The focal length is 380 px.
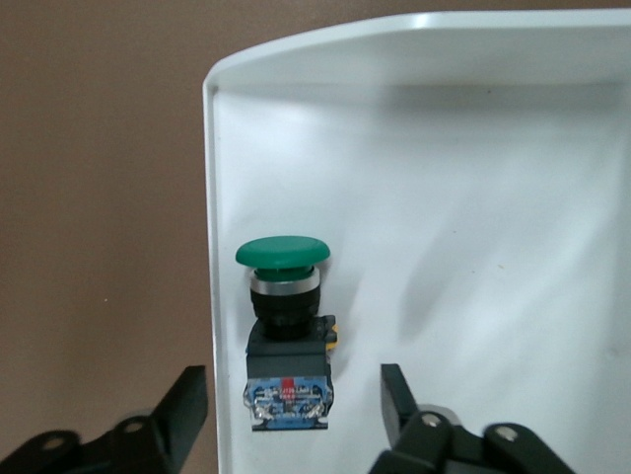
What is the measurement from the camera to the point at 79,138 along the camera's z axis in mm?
249

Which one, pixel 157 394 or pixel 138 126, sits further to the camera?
pixel 157 394

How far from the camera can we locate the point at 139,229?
0.258m

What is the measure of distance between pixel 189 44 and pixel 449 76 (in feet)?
0.526

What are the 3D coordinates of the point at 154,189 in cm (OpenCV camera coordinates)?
(-10.9, -3.3, 25.4)

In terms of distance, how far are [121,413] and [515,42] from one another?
329 millimetres

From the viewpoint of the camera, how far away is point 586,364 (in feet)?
0.779

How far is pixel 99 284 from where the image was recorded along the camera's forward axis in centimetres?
26.4

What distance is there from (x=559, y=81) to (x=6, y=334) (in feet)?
1.291

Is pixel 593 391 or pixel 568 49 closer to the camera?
pixel 568 49

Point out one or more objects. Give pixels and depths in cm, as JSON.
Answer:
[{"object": "button", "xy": [286, 326], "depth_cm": 20.9}, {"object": "drawer floor", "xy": [472, 197], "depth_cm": 22.6}]

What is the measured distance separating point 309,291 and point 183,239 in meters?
0.104

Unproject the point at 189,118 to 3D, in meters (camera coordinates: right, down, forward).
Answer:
(-0.083, -0.079, 0.248)

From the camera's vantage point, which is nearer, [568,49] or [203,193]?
[568,49]

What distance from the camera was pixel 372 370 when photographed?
244 millimetres

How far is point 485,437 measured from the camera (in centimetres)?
10.1

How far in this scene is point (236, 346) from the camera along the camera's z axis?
0.815 ft

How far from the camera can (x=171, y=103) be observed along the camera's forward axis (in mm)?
246
